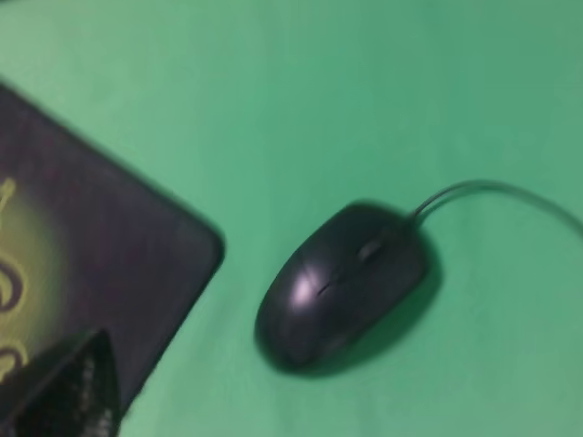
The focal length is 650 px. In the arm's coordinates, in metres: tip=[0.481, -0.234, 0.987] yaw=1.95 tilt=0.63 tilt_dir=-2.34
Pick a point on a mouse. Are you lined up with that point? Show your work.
Mouse: at (341, 279)
Where the gripper would land if lowered straight down: (481, 312)
Error right in the image ≈ -0.069 m
Error up in the image ≈ 0.018 m
Image right, in the arm's axes = (cos(yaw), sin(yaw)) = (cos(1.95), sin(1.95)) = (-0.370, 0.929)
Image up, in the arm's axes = (-sin(yaw), cos(yaw)) = (-0.929, -0.370)
Move = error right × image right + error up × image up = -0.069 × (-0.370, 0.929) + 0.018 × (-0.929, -0.370) = (0.009, -0.071) m
Goal = tip + move = (0.481, -0.234) + (0.009, -0.071) = (0.490, -0.305) m
Length of the move = √(0.009² + (-0.071)²) = 0.072 m
Lined up (within 0.02 m)? 0.072 ≥ 0.02, so no
